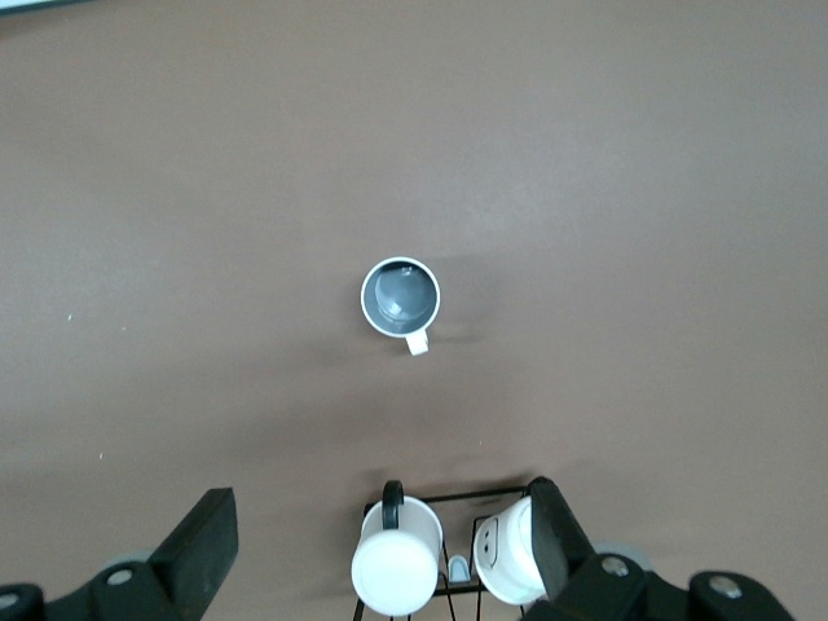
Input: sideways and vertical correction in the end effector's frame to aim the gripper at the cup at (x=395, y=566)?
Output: Left by 8 millimetres; down by 224 millimetres.
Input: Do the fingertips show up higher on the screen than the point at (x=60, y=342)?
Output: No.
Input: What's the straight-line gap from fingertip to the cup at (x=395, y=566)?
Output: About 373 millimetres.
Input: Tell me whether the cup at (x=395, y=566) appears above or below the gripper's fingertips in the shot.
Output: Below.
